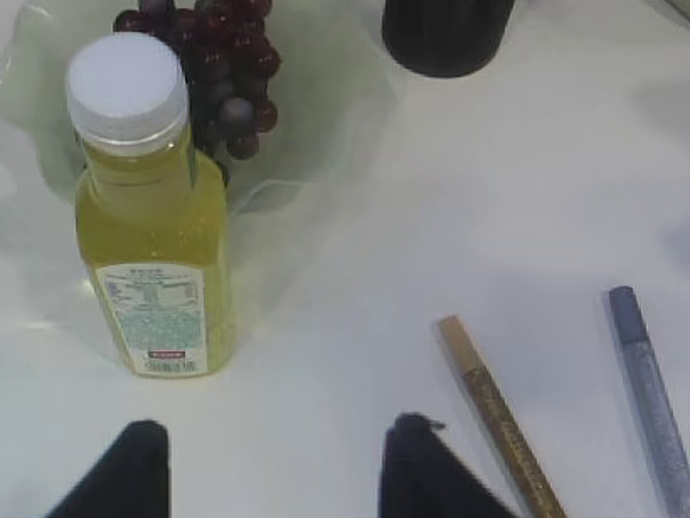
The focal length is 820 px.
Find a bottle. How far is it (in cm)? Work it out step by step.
Location: (152, 194)
Endpoints: (77, 210), (224, 199)
Span in pixels = sqrt((224 - 77)^2 + (210 - 199)^2) = 147 px
Real span: about 5.9 cm
Distance = focal length * real span / span in pixels = 820 * 5.9 / 147 = 32.9 cm
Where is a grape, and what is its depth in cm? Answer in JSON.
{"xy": [243, 147], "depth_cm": 45.8}
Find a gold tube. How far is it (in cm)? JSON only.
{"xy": [497, 416], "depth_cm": 41.5}
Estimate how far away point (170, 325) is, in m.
0.374
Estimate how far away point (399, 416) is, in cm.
42.5
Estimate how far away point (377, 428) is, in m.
0.423
